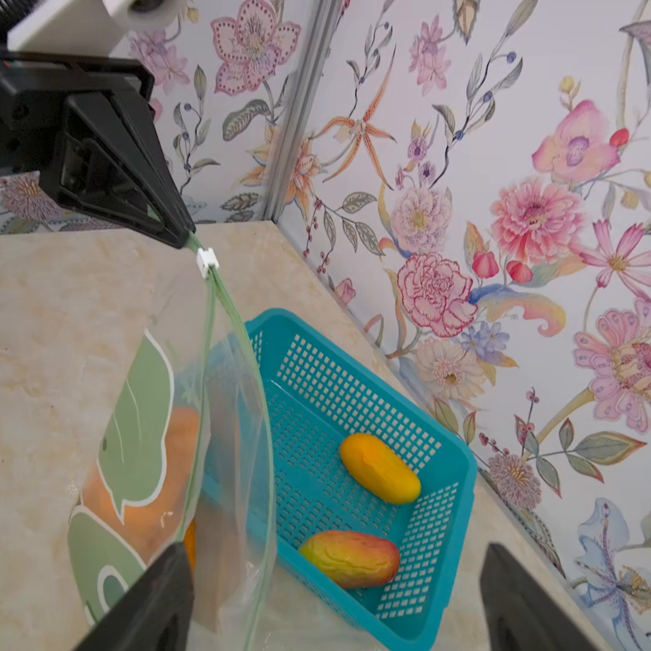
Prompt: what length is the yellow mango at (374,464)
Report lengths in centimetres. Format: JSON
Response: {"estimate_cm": 11.4}

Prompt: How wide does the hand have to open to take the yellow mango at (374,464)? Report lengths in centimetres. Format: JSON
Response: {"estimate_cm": 5.9}

